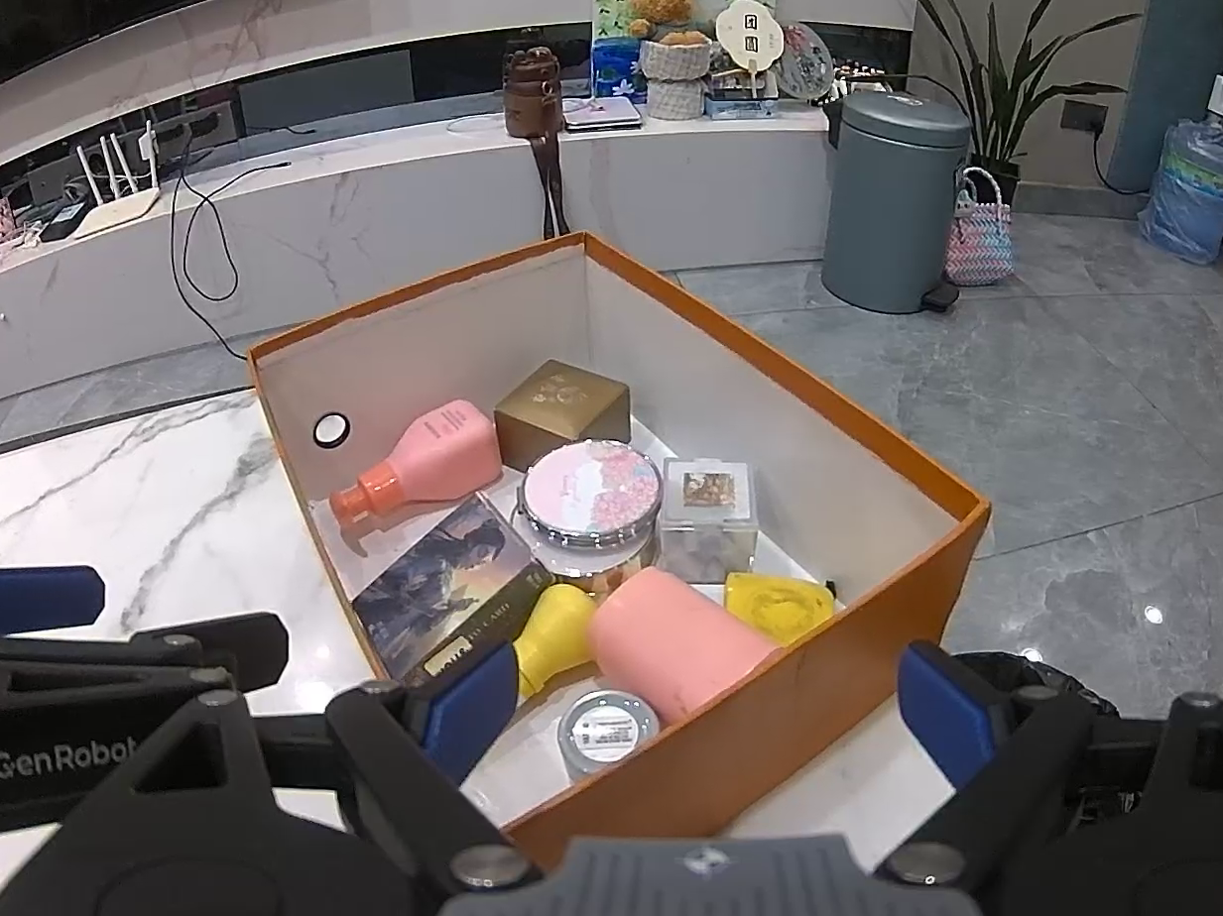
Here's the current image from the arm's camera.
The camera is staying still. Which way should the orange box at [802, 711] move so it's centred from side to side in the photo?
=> Left.
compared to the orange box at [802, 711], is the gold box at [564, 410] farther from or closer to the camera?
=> Farther.
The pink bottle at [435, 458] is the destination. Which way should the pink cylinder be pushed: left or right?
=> Left.
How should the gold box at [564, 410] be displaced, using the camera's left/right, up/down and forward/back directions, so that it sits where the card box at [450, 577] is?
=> Left by 0.04 m, then down by 0.08 m, then back by 0.09 m.
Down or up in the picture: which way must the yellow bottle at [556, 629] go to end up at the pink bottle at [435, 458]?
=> Up.
